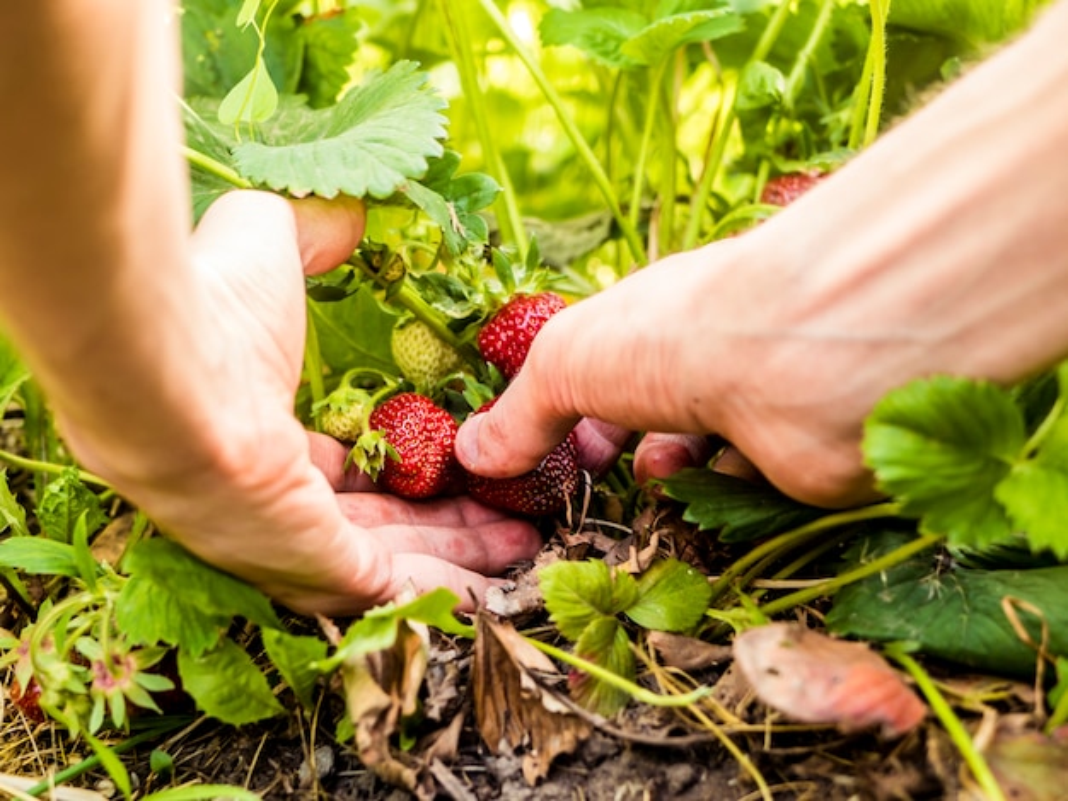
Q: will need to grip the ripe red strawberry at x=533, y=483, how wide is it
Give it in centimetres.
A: Approximately 3.1 centimetres.
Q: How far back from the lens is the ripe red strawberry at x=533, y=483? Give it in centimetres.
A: Approximately 43.2 centimetres.
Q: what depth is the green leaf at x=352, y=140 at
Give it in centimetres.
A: Approximately 41.4 centimetres.
